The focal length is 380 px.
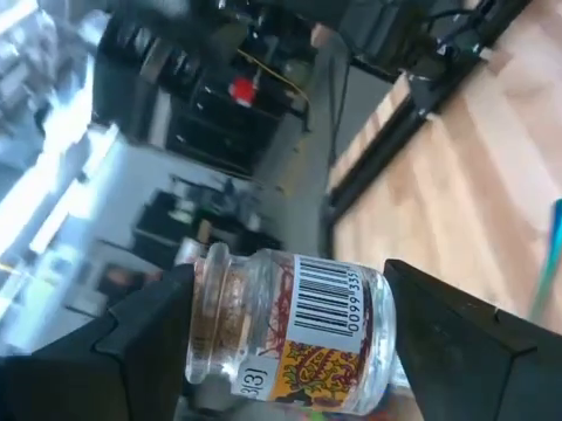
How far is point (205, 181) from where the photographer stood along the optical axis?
493.1 centimetres

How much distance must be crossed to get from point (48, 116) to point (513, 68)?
15.095 ft

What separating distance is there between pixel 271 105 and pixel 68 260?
3.056m

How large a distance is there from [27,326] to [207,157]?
2.851m

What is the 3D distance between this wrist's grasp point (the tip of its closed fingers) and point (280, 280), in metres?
0.011

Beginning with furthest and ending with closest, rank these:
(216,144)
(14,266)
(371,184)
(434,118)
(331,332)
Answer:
(216,144)
(14,266)
(371,184)
(434,118)
(331,332)

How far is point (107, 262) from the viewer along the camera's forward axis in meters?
4.175

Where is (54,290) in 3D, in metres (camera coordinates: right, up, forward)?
(-2.438, -0.862, 3.906)

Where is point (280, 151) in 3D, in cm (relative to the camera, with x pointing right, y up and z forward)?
(-1.7, 80.0, 515.5)

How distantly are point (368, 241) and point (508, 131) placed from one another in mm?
281

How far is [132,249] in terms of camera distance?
4343 mm

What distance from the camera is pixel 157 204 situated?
15.350ft

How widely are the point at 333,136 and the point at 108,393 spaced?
12.441 ft

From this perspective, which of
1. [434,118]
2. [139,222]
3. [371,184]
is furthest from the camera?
[139,222]

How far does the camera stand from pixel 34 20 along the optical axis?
11.457 feet

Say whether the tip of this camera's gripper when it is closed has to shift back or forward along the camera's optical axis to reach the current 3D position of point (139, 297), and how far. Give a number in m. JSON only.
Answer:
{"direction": "back", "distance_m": 0.032}

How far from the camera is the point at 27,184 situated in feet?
12.679

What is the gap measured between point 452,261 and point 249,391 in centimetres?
41.1

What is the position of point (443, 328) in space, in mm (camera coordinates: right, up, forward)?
(33, -24, 78)

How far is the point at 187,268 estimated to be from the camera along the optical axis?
9.8 centimetres

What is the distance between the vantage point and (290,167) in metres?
4.924

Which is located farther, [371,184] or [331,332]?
[371,184]

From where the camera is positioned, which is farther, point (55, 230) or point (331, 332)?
point (55, 230)

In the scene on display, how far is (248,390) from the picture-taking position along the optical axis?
0.098 m

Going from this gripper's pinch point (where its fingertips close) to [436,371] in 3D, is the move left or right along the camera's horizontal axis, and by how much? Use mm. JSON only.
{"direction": "right", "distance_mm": 29}

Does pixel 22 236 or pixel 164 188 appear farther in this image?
pixel 164 188

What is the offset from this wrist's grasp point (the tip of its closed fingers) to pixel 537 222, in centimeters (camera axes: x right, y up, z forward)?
(23.6, 0.9, 25.6)
